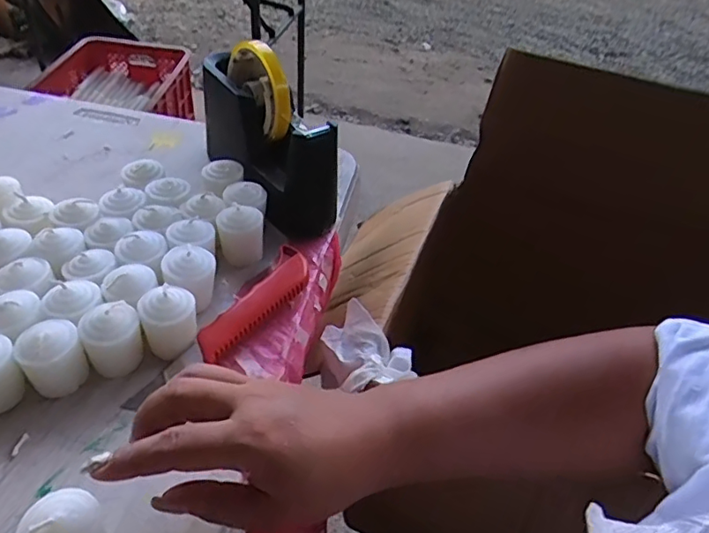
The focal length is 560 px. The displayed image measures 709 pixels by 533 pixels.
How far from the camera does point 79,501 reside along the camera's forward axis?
0.282m

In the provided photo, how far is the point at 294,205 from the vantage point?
1.635ft

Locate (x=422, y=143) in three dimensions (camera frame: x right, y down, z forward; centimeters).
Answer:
(28.2, -50.7, 230.8)

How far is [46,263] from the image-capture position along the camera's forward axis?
1.363 ft

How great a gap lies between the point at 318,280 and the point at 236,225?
0.272 ft

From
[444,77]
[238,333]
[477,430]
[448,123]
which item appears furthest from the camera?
[444,77]

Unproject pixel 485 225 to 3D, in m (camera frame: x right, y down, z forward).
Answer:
(0.178, -0.056, 0.760)

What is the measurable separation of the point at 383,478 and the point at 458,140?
2.144 metres

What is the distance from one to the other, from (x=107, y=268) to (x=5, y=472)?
147mm

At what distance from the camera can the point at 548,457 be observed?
0.324 meters

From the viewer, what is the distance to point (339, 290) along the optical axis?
625 millimetres

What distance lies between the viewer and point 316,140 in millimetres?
468

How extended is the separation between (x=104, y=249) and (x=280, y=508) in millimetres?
267

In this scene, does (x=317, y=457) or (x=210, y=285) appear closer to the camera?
(x=317, y=457)

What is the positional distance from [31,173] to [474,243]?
558 millimetres

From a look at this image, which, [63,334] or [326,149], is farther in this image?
[326,149]

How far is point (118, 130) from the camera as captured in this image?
24.54 inches

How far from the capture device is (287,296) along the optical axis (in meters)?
0.450

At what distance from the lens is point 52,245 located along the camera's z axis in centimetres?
42.3

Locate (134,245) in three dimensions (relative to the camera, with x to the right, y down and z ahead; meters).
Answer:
(-0.166, -0.016, 0.424)

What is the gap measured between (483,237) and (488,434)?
1.614 ft

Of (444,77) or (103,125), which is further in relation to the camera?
(444,77)

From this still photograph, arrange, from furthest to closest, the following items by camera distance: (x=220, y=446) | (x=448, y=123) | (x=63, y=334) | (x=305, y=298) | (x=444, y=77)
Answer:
(x=444, y=77), (x=448, y=123), (x=305, y=298), (x=63, y=334), (x=220, y=446)
